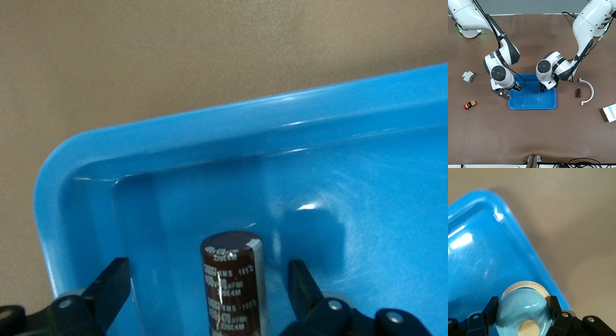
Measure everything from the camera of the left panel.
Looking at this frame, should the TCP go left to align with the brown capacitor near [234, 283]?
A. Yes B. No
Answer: B
